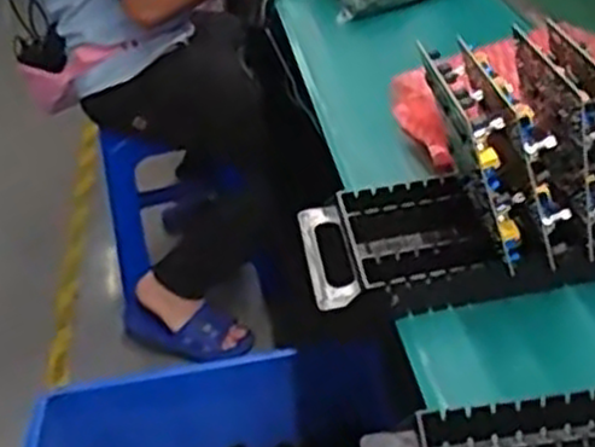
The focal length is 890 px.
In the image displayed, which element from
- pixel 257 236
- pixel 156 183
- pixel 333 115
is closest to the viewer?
pixel 333 115

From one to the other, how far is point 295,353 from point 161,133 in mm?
506

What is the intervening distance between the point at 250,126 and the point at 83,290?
58.1 cm

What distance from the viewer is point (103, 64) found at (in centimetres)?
161.1

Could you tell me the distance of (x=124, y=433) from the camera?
149.3 centimetres

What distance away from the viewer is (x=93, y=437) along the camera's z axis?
1.494 m

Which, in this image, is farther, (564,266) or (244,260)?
(244,260)

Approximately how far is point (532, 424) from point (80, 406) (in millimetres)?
1064

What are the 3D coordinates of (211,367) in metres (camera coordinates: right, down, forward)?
(-0.135, 0.229, 1.458)

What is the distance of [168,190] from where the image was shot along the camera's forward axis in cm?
215.6

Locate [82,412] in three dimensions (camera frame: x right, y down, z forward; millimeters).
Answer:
(-339, 299, 1479)

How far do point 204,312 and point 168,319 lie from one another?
0.073 m

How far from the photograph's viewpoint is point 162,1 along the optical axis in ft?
4.888

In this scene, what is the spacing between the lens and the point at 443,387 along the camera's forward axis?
619 millimetres

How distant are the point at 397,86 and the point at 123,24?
0.815 metres

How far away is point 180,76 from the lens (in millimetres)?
1638

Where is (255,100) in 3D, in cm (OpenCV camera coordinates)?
(-7.9, -23.0, 168.1)

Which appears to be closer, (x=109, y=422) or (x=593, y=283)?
(x=593, y=283)

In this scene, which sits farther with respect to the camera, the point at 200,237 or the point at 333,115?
the point at 200,237

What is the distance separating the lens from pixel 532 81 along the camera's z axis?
2.150ft

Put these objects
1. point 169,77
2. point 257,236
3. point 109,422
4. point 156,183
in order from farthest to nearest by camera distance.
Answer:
point 156,183 > point 257,236 > point 169,77 > point 109,422

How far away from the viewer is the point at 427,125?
2.842 feet

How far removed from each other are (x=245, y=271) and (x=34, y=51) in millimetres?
584
